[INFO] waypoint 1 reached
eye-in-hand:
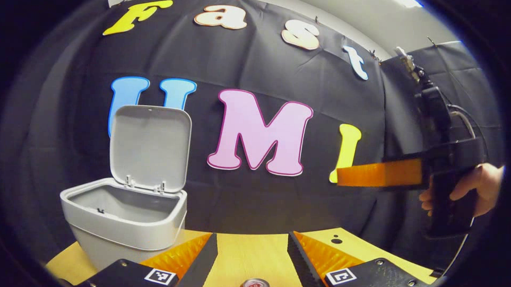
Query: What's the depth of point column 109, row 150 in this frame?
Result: From the lens, point column 109, row 150 is about 459mm away.
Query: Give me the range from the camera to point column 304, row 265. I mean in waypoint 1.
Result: The depth at point column 304, row 265 is 81mm.
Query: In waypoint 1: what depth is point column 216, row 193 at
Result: Point column 216, row 193 sits 588mm from the camera.
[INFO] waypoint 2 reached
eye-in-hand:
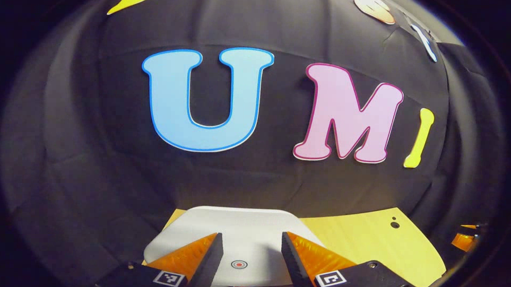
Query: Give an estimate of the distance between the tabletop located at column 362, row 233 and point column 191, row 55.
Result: The direct distance between the tabletop located at column 362, row 233 and point column 191, row 55 works out to 914mm.
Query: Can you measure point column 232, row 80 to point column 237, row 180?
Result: The vector from point column 232, row 80 to point column 237, row 180 has a length of 330mm.
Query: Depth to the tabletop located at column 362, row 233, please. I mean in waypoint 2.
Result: Measured from the camera, the tabletop located at column 362, row 233 is 509mm away.
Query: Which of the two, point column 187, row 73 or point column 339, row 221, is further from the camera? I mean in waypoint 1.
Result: Looking at point column 187, row 73 and point column 339, row 221, the one further back is point column 339, row 221.
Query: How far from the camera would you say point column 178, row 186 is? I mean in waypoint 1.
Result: The depth at point column 178, row 186 is 341mm.
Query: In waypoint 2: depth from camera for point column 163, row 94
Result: From the lens, point column 163, row 94 is about 375mm away.
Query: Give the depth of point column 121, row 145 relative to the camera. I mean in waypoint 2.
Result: The camera's distance to point column 121, row 145 comes out to 436mm.
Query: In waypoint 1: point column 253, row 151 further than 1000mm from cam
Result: Nope
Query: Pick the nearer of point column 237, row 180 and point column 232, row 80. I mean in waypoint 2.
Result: Of point column 237, row 180 and point column 232, row 80, the one in front from the camera's view is point column 232, row 80.
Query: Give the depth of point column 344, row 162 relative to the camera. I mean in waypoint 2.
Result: The range from the camera to point column 344, row 162 is 498mm.
